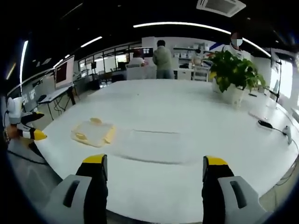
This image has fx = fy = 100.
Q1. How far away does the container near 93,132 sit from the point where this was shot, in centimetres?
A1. The depth is 30.4 centimetres.

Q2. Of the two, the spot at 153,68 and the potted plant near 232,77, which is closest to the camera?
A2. Going with the potted plant near 232,77.

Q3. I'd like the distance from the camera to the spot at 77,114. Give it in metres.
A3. The camera is 0.453 metres from the spot at 77,114.

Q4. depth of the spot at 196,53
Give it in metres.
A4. The depth is 4.281 metres.

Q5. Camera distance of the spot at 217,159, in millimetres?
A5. Depth: 85 millimetres.

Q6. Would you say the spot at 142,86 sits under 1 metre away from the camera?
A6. Yep.

